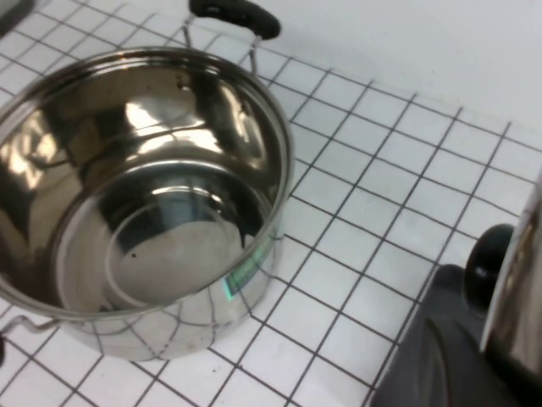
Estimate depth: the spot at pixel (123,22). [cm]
64.1 cm
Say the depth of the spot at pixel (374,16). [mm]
510 mm
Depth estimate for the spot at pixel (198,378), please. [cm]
40.4 cm
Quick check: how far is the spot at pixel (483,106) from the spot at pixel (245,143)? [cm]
26.6 cm
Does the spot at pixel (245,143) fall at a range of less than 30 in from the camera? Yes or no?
yes
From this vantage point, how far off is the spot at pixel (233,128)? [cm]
43.7 cm
